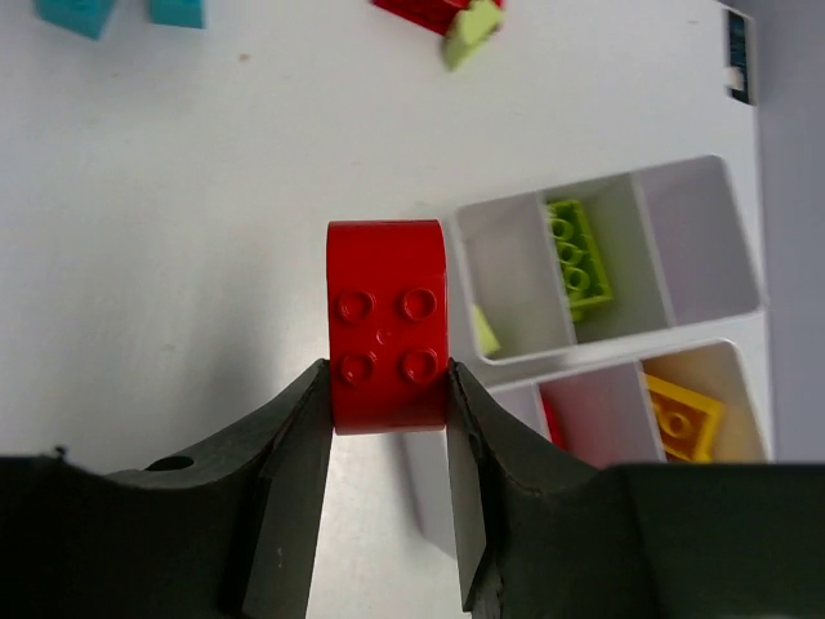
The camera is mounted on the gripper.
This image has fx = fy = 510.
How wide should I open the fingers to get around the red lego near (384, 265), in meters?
Close to 0.031 meters.

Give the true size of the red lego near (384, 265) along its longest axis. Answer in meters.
It measures roughly 0.057 meters.

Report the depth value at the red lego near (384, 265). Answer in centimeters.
Approximately 13.4 centimeters.

